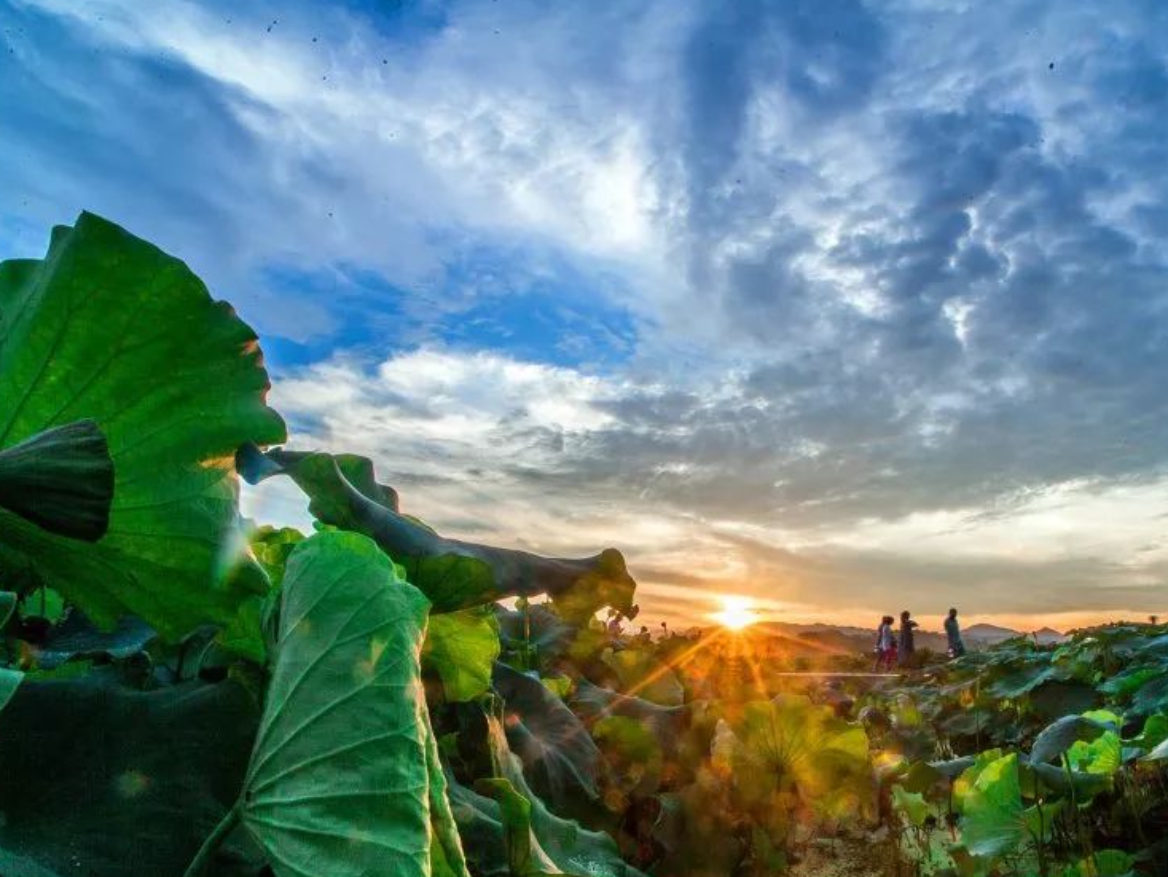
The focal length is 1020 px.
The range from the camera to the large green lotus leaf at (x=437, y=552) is 47in.
